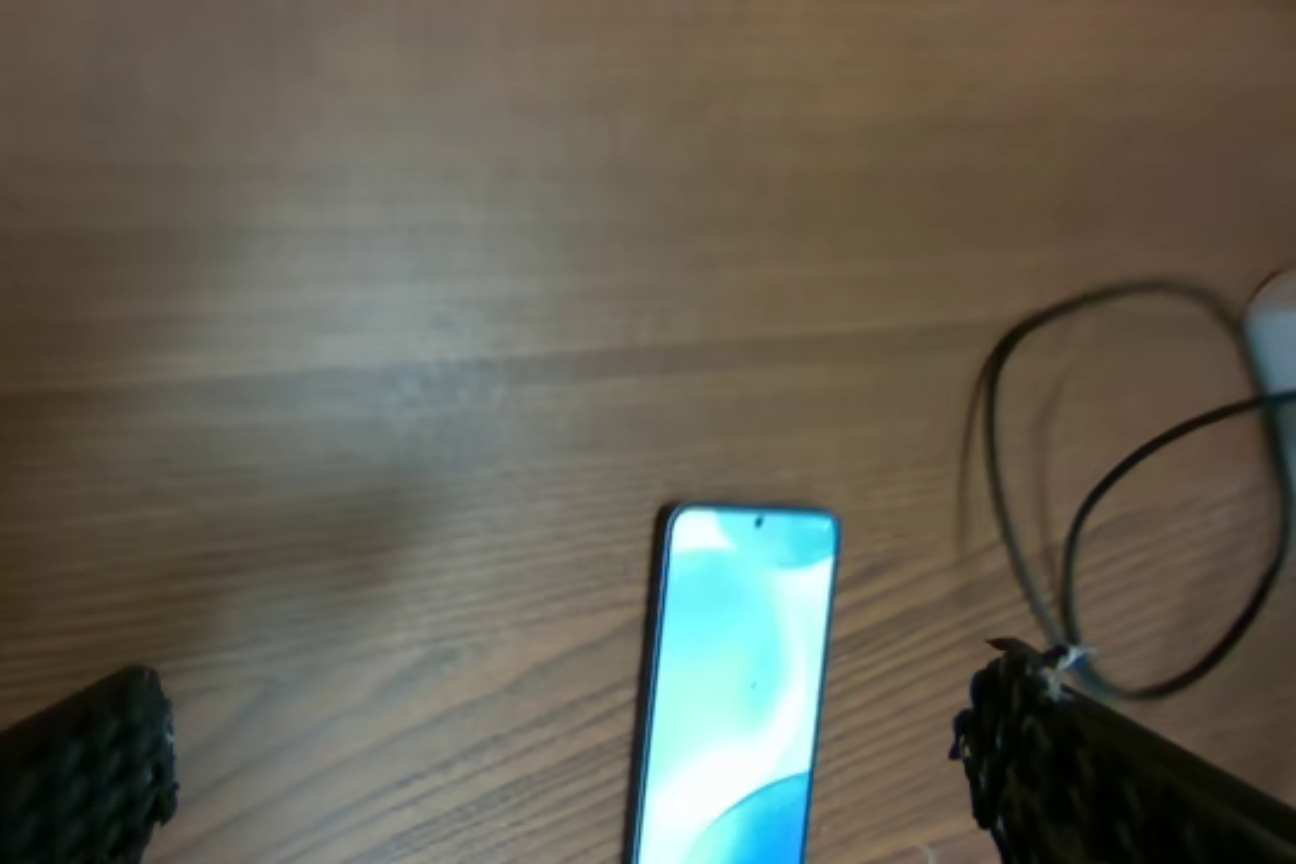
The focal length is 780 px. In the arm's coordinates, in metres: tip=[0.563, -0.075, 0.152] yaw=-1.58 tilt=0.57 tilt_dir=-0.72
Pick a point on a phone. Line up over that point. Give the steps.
Phone: at (740, 608)
Where the gripper would land: (347, 526)
Gap right in the picture ≈ 0.137 m
Gap up in the picture ≈ -0.035 m
Picture right, in the arm's axes = (cos(yaw), sin(yaw)) = (cos(-1.58), sin(-1.58)) = (-0.009, -1.000)
Picture up, in the arm's axes = (-sin(yaw), cos(yaw)) = (1.000, -0.009)
Move = gap right × picture right + gap up × picture up = 0.137 × (-0.009, -1.000) + (-0.035) × (1.000, -0.009) = (-0.036, -0.137) m
Goal = tip + move = (0.563, -0.075) + (-0.036, -0.137) = (0.527, -0.212) m
Distance to move = √((-0.036)² + (-0.137)²) = 0.142 m
Lined up before the move (within 0.02 m)? 0.142 ≥ 0.02, so no
